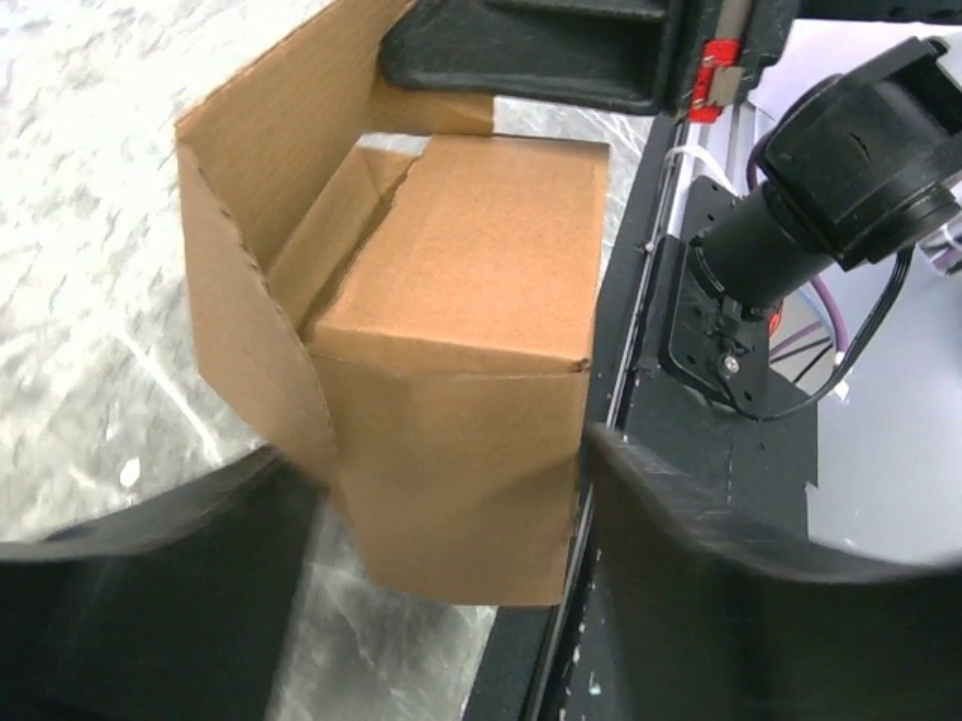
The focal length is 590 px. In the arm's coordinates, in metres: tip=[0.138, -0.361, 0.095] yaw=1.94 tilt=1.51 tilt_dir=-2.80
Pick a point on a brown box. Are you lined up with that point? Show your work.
Brown box: at (393, 307)
Going straight down, the gripper lands at: (455, 434)
Offset right in the image ≈ -0.028 m
Offset up in the image ≈ 0.005 m
Image right, in the arm's axes = (cos(yaw), sin(yaw)) = (cos(1.94), sin(1.94)) = (-0.361, 0.933)
Image up, in the arm's axes = (-sin(yaw), cos(yaw)) = (-0.933, -0.361)
Move = offset right · image right + offset up · image up = -0.028 · (-0.361, 0.933) + 0.005 · (-0.933, -0.361) = (0.005, -0.028) m
Goal = tip + move = (0.138, -0.361) + (0.005, -0.028) = (0.143, -0.389) m
Length of the move = √(0.005² + (-0.028)²) = 0.028 m
Lined up (within 0.02 m)? 0.028 ≥ 0.02, so no
